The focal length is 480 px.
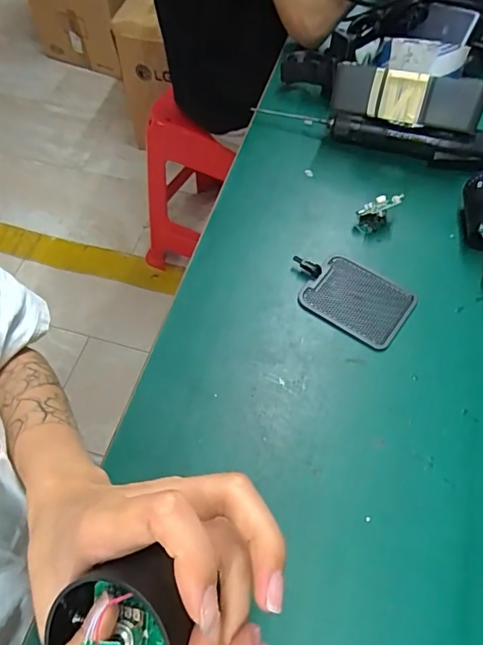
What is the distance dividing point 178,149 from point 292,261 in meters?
0.70

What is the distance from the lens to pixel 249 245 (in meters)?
0.53

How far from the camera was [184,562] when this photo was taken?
151 millimetres

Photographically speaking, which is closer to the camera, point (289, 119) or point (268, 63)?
point (289, 119)

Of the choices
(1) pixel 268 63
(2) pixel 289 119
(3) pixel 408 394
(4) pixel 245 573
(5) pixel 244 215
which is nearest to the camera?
(4) pixel 245 573

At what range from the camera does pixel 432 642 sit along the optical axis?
33.3 centimetres

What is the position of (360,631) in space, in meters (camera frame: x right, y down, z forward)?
(0.086, 0.223, 0.338)

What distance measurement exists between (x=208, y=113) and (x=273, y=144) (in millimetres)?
498

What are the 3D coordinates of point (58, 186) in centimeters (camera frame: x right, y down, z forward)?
(-64.7, -47.8, 168.7)

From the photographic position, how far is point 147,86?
1569 millimetres

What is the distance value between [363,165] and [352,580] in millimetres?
454

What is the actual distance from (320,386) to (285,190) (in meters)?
0.26

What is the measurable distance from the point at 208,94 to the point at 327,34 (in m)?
0.39

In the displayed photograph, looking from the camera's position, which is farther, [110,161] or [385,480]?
[110,161]

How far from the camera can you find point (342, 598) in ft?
1.14

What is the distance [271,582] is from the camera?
158 mm

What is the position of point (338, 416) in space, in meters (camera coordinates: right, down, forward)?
(0.084, 0.082, 0.416)

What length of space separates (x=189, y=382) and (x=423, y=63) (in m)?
0.42

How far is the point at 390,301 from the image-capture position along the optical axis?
48.2cm

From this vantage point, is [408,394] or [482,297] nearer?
[408,394]

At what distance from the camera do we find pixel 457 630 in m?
0.34

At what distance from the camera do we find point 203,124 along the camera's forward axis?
1.07m

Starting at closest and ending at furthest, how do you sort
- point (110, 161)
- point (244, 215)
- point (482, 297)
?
point (482, 297) < point (244, 215) < point (110, 161)
